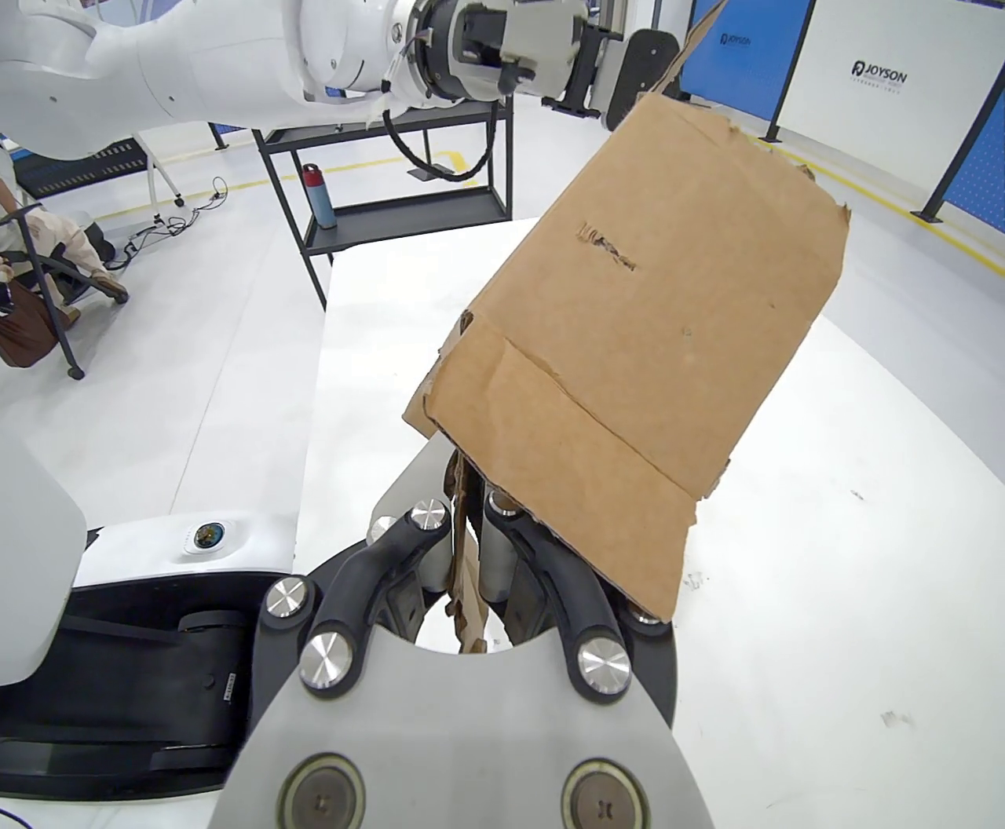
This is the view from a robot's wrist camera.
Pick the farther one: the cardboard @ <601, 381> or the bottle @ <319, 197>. the bottle
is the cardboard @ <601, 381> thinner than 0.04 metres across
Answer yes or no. no
